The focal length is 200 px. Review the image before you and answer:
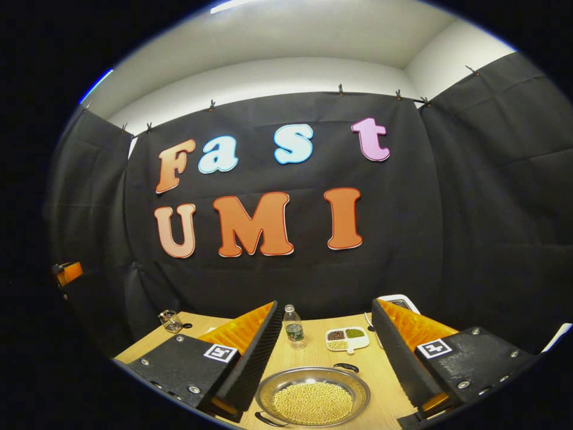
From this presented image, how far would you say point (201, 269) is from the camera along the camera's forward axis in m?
0.877

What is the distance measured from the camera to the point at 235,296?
33.94 inches

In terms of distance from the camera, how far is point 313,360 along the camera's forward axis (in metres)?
0.461

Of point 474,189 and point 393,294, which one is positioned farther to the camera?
point 393,294

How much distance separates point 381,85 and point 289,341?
5.311ft

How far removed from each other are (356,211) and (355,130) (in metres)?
0.463

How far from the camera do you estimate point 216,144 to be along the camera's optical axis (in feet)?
2.955

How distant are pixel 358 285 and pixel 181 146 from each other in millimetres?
1264

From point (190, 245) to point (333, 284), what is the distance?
0.737m

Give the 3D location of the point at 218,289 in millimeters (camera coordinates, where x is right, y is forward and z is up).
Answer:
(-360, 869, -416)

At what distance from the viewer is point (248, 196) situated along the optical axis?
0.860 metres

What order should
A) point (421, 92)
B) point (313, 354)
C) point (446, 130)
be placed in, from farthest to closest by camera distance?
point (421, 92) → point (446, 130) → point (313, 354)

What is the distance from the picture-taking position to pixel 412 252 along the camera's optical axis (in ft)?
2.501

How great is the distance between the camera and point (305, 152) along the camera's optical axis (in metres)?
0.852

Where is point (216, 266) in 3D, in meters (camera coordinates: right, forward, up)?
(-0.352, 0.869, -0.278)

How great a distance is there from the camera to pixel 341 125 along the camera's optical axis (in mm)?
839

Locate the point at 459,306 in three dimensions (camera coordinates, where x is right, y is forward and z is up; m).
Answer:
(0.812, 0.535, -0.517)

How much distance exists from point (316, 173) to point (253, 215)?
0.351 metres

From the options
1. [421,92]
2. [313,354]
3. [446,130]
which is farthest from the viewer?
[421,92]

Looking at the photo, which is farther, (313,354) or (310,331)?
(310,331)

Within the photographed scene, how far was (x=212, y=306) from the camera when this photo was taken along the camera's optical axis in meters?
0.876

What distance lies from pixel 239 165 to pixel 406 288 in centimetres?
107.7

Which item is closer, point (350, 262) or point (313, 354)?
point (313, 354)
